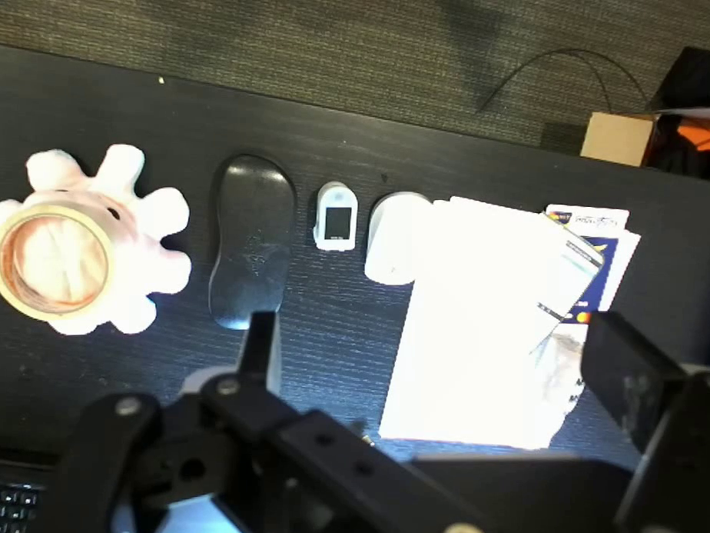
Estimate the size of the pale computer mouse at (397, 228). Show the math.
True size ≈ 9.7 cm
Opposite edges: (385, 284), (405, 192)
Size in the image = sqrt((405 - 385)^2 + (284 - 192)^2) = 94 px
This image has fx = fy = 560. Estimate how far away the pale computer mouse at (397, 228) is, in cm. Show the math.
Distance = focal length * true size / size in the image = 560 * 9.7 / 94 = 57.8 cm
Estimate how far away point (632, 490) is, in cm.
8.2
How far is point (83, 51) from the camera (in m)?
1.130
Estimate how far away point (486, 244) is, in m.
0.583
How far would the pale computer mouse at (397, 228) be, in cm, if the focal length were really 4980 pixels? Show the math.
Distance = focal length * true size / size in the image = 4980 * 9.7 / 94 = 513.9 cm
